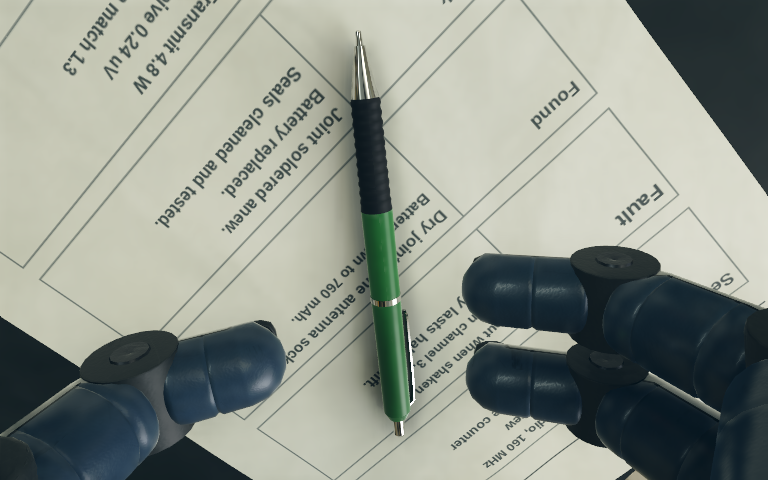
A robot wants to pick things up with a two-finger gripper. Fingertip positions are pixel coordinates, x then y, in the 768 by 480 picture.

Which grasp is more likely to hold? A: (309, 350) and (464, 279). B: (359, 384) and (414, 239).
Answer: A

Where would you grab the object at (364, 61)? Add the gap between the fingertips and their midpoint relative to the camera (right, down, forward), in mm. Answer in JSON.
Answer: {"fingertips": [[332, 266], [430, 256]], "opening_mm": 33, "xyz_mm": [-1, 7, 164]}

